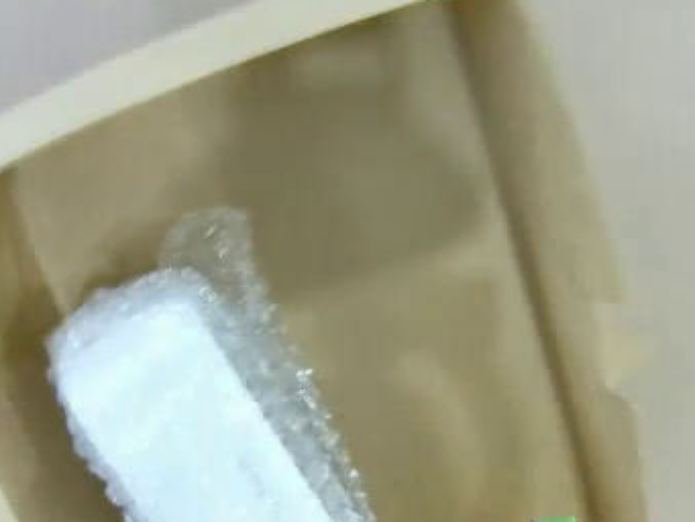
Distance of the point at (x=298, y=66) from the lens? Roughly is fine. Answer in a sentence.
In this image, the depth of the point at (x=298, y=66) is roughly 26 cm.
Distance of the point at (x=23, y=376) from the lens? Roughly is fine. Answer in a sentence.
In this image, the depth of the point at (x=23, y=376) is roughly 24 cm.
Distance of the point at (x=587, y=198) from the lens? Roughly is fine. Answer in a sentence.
In this image, the depth of the point at (x=587, y=198) is roughly 19 cm.
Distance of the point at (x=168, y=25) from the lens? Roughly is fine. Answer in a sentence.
In this image, the depth of the point at (x=168, y=25) is roughly 27 cm.
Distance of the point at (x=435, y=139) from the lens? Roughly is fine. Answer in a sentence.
In this image, the depth of the point at (x=435, y=139) is roughly 27 cm.
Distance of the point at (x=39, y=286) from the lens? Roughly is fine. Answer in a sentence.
In this image, the depth of the point at (x=39, y=286) is roughly 27 cm.
